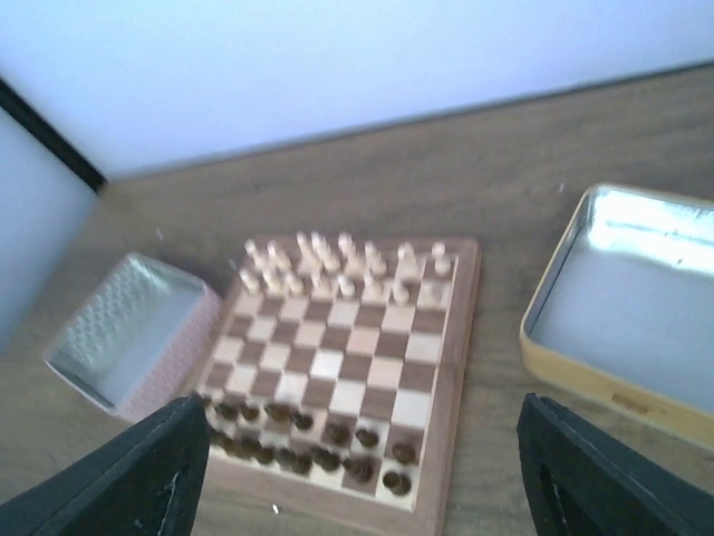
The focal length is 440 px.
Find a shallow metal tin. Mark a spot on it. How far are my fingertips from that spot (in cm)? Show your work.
Where the fingertips would meet: pixel (362, 425), depth ≈ 9.5 cm
Shallow metal tin: pixel (618, 323), depth ≈ 38.3 cm
Forward = object depth − fingertip depth = 38.3 − 9.5 = 28.8 cm
Right of the fingertips ≈ 23.2 cm
Down from the fingertips ≈ 1.5 cm
Distance = √(forward² + right² + down²) = √(28.8² + 23.2² + 1.5²) = 37.0 cm
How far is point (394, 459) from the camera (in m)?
0.36
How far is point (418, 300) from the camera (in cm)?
43.5
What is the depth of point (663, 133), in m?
0.48
